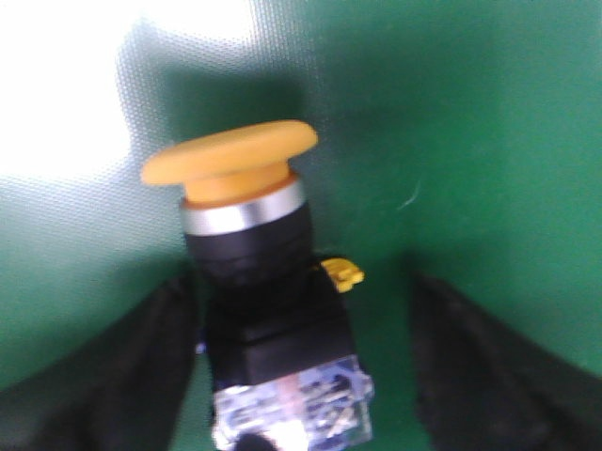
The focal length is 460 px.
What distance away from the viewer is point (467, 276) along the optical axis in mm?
134

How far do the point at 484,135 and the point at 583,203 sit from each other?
3.5cm

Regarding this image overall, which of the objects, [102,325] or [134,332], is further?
[102,325]

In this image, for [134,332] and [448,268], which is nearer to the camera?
[134,332]

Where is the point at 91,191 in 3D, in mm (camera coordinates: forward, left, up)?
(119, 54, 3)

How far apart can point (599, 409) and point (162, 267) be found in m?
0.101

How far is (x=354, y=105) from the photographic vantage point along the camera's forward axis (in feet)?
0.397

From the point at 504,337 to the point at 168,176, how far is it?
2.84 inches

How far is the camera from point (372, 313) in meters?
0.135

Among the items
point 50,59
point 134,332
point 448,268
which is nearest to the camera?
point 134,332

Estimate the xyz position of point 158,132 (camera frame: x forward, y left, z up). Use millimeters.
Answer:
(118, 37, 19)

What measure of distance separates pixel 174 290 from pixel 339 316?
37 mm

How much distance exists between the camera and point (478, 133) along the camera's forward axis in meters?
0.124

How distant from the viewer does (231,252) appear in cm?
10.0

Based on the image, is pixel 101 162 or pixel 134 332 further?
pixel 101 162

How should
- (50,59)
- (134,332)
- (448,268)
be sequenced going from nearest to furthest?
(134,332), (50,59), (448,268)

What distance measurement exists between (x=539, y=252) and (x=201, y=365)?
102 mm

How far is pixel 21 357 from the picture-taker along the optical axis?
12.4cm

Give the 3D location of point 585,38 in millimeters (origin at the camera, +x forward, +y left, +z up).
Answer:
(114, -70, 41)

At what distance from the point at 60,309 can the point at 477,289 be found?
0.116 metres

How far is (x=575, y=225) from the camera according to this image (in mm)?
131

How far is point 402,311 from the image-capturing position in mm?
136

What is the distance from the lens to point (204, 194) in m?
0.100
